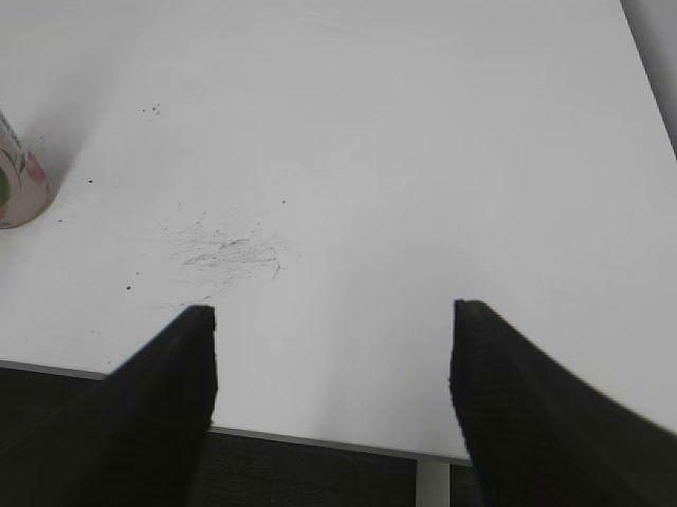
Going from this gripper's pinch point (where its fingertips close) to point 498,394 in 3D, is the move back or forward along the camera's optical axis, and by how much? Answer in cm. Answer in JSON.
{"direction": "back", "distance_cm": 2.9}

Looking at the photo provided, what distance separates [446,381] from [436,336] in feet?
0.109

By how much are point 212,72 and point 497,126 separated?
11.52 inches

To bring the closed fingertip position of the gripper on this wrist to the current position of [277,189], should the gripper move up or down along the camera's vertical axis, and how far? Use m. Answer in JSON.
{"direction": "up", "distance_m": 0.063}

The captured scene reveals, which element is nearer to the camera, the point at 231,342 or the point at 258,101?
the point at 231,342

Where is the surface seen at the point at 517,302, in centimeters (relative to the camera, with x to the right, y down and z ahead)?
(13.2, 5.2, 38.8)

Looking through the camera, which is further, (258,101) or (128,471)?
(258,101)

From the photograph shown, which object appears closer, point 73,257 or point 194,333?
point 194,333

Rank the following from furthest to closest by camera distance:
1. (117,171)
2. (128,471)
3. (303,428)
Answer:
(117,171) → (303,428) → (128,471)

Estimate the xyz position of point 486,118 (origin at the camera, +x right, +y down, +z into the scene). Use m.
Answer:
(0.139, -0.110, 0.501)

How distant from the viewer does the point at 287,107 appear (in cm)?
50.9

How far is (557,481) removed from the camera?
0.227 feet

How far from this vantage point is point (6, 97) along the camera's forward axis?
51.0 centimetres

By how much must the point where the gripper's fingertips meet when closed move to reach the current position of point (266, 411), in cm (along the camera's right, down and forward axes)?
(-4.8, 9.1, 21.9)

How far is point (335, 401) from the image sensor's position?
34.4cm

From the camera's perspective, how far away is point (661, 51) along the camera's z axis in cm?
57.0

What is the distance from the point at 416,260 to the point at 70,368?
0.258 m

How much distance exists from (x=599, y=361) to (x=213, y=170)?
341mm

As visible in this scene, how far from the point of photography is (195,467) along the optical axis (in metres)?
0.106

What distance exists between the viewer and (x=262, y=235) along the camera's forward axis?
42.1cm

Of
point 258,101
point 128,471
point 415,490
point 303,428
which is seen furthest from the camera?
point 415,490

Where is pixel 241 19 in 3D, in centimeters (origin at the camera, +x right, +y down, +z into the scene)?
(-11.2, -24.2, 59.1)

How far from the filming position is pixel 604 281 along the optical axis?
1.313ft

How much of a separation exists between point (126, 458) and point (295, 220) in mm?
360

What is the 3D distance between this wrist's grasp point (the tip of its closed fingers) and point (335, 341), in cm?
25.3

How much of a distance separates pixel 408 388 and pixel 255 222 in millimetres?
181

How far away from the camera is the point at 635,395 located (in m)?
0.350
